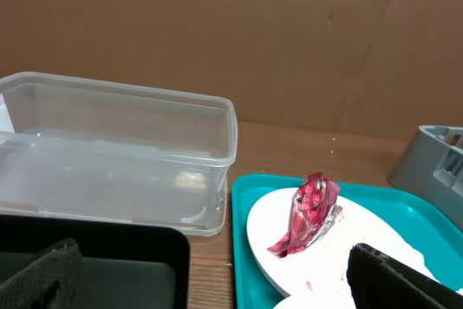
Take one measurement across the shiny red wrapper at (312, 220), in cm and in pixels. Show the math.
Physical size ≈ 4.7 cm
Endpoints: (291, 210), (328, 228)
Size in pixels = √((328 − 291)² + (228 − 210)²) = 41 px
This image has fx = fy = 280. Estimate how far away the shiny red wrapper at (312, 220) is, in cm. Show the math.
Depth = focal length × physical size ÷ size in pixels = 280 × 4.7 ÷ 41 = 32.1 cm
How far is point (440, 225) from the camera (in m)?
0.38
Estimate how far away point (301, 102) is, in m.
0.61
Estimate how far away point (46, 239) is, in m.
0.26
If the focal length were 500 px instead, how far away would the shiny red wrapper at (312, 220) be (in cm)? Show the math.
Depth = focal length × physical size ÷ size in pixels = 500 × 4.7 ÷ 41 = 57.3 cm
